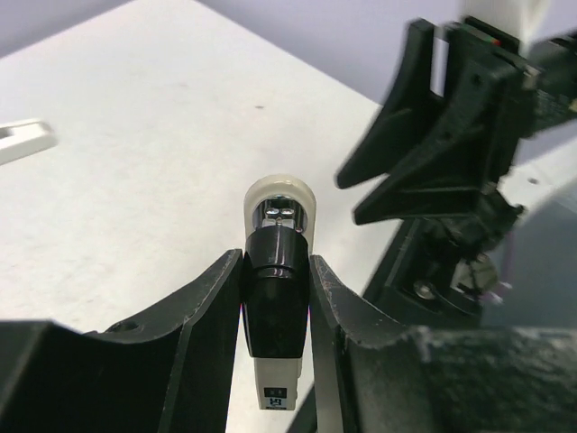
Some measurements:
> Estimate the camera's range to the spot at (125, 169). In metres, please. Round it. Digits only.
0.52
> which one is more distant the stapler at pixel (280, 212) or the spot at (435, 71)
spot at (435, 71)
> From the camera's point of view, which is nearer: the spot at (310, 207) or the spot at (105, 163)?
spot at (310, 207)
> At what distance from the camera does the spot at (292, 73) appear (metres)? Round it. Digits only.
0.71
